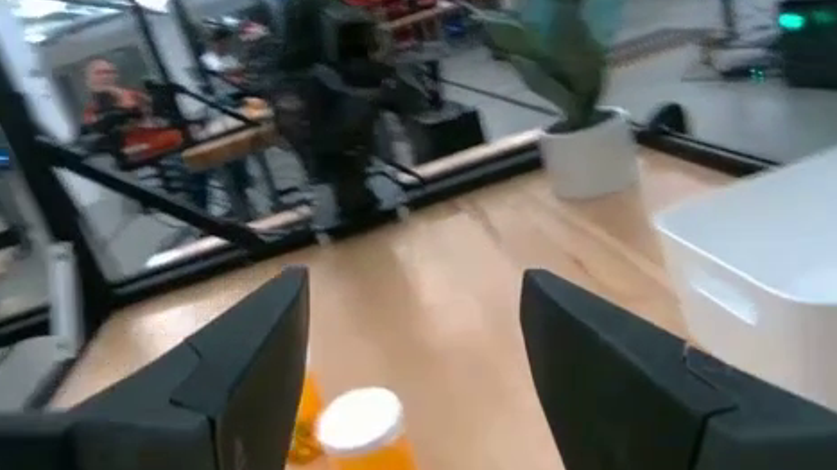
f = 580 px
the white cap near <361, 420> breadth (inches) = 1.8
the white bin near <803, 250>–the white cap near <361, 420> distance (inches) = 12.6
